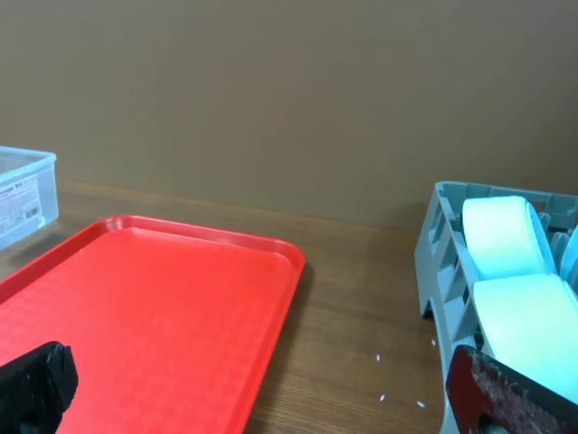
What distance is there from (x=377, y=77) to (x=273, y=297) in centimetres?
32.6

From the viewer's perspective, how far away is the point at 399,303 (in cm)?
45.4

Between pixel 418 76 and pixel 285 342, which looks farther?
pixel 418 76

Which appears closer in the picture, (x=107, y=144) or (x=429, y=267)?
(x=429, y=267)

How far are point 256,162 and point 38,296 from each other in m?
0.358

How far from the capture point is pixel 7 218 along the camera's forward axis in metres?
0.470

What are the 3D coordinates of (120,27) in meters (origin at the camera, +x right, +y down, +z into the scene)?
(-0.258, -0.290, 0.586)

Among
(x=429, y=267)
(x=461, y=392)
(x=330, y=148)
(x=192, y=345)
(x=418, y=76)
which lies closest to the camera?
(x=461, y=392)

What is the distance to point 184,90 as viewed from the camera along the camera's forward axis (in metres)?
0.607

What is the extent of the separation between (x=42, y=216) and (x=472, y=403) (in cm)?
59.1

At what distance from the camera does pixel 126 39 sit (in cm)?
59.2

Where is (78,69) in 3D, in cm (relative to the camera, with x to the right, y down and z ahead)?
(-34.8, -24.4, 62.8)

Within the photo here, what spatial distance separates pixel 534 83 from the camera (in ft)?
1.686

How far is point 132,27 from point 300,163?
1.076 ft

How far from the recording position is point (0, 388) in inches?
2.57

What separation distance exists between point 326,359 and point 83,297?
0.860ft

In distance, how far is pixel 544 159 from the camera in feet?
1.797

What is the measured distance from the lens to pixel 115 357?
1.109ft

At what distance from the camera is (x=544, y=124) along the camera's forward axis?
20.89 inches

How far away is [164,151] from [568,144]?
1.908ft

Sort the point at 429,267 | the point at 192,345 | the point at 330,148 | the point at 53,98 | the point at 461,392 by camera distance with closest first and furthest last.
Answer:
the point at 461,392 < the point at 192,345 < the point at 429,267 < the point at 330,148 < the point at 53,98

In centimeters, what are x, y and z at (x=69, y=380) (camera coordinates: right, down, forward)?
(-5.2, 3.9, 9.0)
